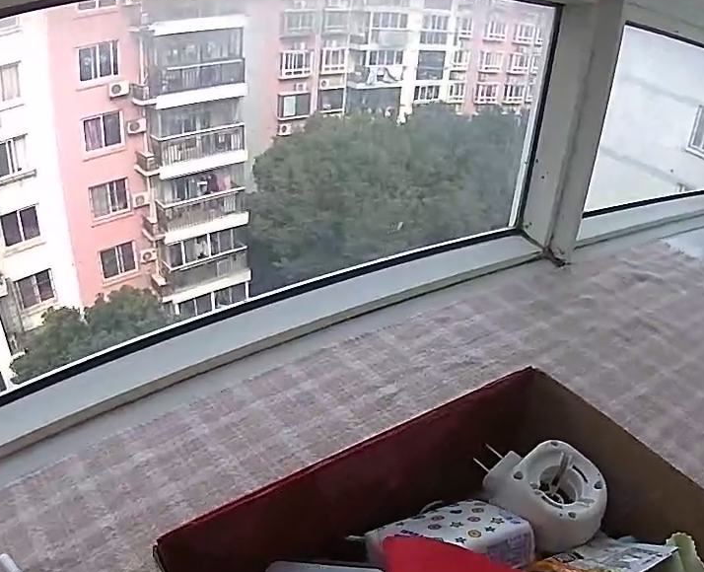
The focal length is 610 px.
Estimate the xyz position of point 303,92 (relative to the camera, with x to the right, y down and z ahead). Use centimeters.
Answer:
(-4.3, -16.4, 49.1)

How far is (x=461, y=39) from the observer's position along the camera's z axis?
21.84 inches

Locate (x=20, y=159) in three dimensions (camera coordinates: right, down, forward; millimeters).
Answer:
(-231, -101, 376)

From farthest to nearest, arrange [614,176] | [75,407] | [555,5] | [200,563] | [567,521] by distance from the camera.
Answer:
[614,176] → [555,5] → [75,407] → [567,521] → [200,563]

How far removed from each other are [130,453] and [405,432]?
21.8cm

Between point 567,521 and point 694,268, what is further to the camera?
point 694,268

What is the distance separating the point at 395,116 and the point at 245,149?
153 mm

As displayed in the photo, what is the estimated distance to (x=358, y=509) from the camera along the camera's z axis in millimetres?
311

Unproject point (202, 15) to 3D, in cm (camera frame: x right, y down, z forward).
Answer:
(-11.1, -20.4, 40.8)

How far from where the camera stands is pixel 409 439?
316 mm

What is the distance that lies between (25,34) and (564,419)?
0.431 m

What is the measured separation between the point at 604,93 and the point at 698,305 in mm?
282

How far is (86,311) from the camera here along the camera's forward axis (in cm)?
45.5

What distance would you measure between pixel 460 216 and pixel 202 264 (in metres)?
0.302

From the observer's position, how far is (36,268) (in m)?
0.416

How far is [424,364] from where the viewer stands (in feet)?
1.693

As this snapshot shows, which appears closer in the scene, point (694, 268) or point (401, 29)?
point (401, 29)

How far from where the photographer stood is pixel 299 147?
51.4cm

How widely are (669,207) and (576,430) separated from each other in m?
0.733

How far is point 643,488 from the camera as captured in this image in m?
0.303

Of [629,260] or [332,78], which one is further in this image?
[629,260]

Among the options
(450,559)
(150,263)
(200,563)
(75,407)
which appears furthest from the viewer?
(150,263)

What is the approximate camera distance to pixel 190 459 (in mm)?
406
